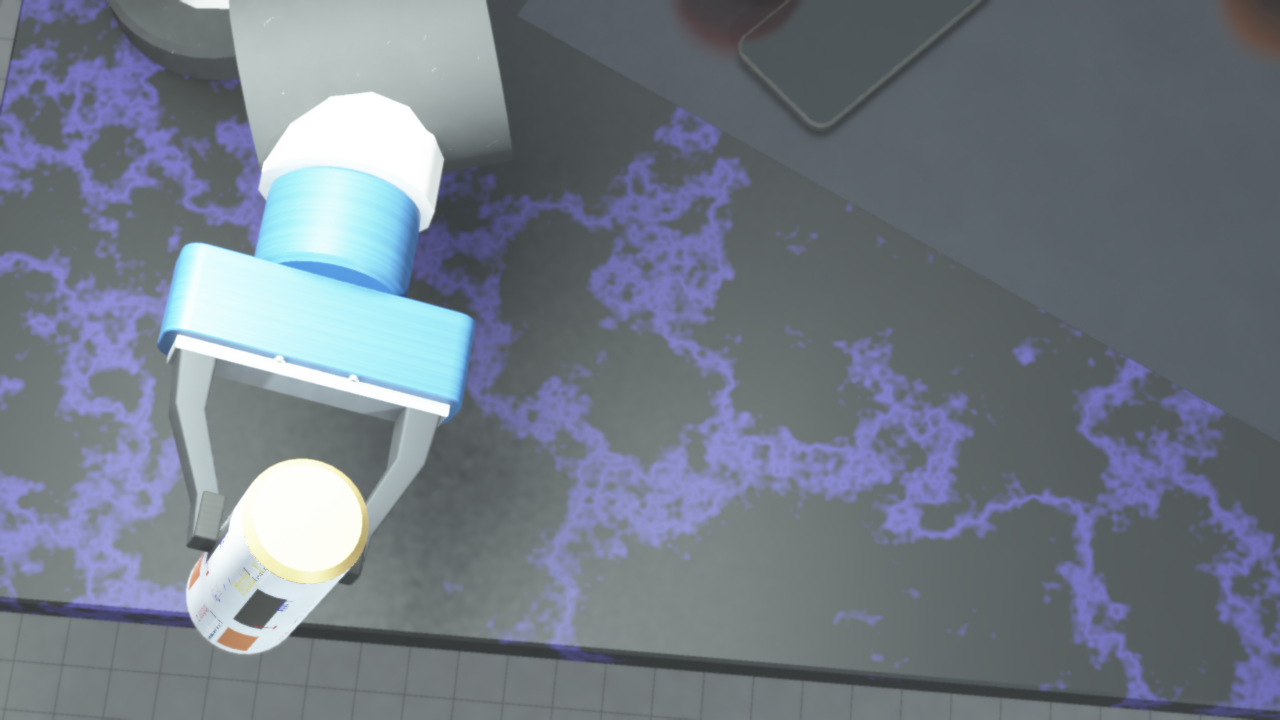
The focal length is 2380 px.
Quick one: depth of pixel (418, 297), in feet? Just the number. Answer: 4.4
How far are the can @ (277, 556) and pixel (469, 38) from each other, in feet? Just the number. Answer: 0.9
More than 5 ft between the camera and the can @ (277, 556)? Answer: No.
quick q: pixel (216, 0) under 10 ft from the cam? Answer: Yes.
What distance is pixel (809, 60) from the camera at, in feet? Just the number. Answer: 4.5
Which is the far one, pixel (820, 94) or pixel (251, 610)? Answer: pixel (820, 94)
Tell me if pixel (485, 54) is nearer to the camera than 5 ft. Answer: Yes.
